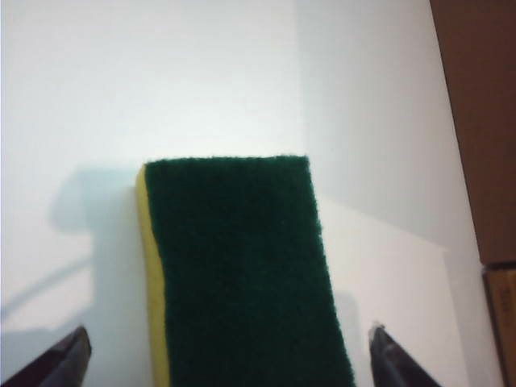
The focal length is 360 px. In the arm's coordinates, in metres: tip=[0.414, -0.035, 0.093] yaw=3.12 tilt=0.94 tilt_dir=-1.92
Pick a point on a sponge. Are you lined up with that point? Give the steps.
Sponge: at (243, 314)
Spot straight below the gripper: (199, 339)
Offset right in the image ≈ 0.015 m
Offset up in the image ≈ 0.008 m
Image right, in the arm's axes = (cos(yaw), sin(yaw)) = (cos(3.12), sin(3.12)) = (-1.000, 0.022)
Image up, in the arm's axes = (-sin(yaw), cos(yaw)) = (-0.022, -1.000)
Move = offset right * image right + offset up * image up = 0.015 * (-1.000, 0.022) + 0.008 * (-0.022, -1.000) = (-0.015, -0.008) m
Target = tip + move = (0.414, -0.035) + (-0.015, -0.008) = (0.399, -0.043) m
Length of the move = sqrt((-0.015)^2 + (-0.008)^2) = 0.017 m
Lined up (within 0.02 m)? 0.017 < 0.02, so yes
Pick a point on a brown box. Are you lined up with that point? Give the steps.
Brown box: at (501, 281)
Spot straight below the gripper: (199, 339)
Offset right in the image ≈ 0.184 m
Offset up in the image ≈ 0.034 m
Image right, in the arm's axes = (cos(yaw), sin(yaw)) = (cos(3.12), sin(3.12)) = (-1.000, 0.022)
Image up, in the arm's axes = (-sin(yaw), cos(yaw)) = (-0.022, -1.000)
Move = offset right * image right + offset up * image up = 0.184 * (-1.000, 0.022) + 0.034 * (-0.022, -1.000) = (-0.185, -0.030) m
Target = tip + move = (0.414, -0.035) + (-0.185, -0.030) = (0.229, -0.065) m
Length of the move = sqrt((-0.185)^2 + (-0.030)^2) = 0.187 m
Lined up (within 0.02 m)? 0.187 >= 0.02, so no
